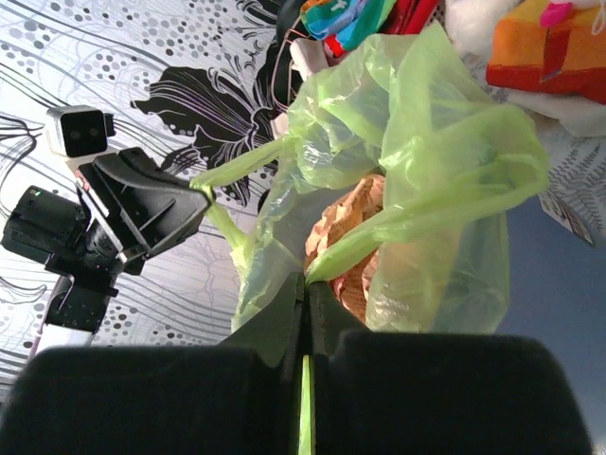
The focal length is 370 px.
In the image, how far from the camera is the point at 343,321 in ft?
0.302

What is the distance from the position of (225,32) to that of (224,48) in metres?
0.035

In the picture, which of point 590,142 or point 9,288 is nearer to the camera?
point 590,142

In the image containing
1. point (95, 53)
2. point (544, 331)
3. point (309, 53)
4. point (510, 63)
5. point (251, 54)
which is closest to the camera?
point (544, 331)

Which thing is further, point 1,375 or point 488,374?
point 1,375

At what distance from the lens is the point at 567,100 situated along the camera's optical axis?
0.382 meters

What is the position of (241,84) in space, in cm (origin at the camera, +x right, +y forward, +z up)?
(-14.7, 86.2, 34.8)

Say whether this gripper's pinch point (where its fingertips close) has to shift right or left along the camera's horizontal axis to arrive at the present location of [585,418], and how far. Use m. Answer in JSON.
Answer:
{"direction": "right", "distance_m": 0.243}

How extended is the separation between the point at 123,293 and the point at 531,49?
0.860 m

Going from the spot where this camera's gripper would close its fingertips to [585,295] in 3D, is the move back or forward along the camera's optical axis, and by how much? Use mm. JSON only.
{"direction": "forward", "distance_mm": 198}

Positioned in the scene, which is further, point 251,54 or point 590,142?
point 251,54

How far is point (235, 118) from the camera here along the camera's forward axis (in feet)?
2.848

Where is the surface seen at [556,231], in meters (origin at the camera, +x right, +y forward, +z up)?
(0.273, 0.394, 0.001)

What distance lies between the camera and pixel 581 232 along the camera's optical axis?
1.217ft

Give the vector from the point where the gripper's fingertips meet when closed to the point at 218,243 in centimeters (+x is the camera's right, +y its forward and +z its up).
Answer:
(-20.9, 74.7, -0.7)

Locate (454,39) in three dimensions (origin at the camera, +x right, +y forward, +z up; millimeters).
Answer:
(238, 575, 305)

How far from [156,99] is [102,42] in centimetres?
14.1

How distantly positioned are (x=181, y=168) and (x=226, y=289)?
314 mm

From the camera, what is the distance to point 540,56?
42.3 cm

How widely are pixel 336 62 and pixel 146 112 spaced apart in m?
0.418

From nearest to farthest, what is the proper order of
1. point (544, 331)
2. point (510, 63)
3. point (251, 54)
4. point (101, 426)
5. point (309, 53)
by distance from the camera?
point (101, 426) → point (544, 331) → point (510, 63) → point (309, 53) → point (251, 54)

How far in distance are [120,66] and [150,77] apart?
0.058m

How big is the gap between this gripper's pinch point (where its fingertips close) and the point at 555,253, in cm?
35.7

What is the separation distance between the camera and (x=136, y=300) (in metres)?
0.838

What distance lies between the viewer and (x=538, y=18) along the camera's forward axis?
440 millimetres

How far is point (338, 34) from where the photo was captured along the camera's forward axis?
2.127ft

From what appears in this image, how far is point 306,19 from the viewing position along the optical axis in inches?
26.50
